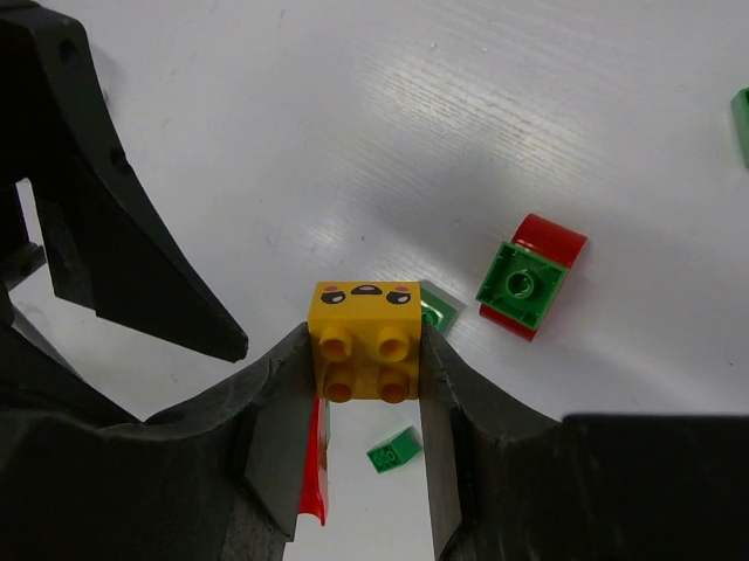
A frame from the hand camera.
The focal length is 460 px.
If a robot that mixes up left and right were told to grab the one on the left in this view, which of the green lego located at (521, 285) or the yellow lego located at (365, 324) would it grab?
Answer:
The green lego.
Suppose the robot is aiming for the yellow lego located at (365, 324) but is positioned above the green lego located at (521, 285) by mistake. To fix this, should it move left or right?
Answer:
Left.
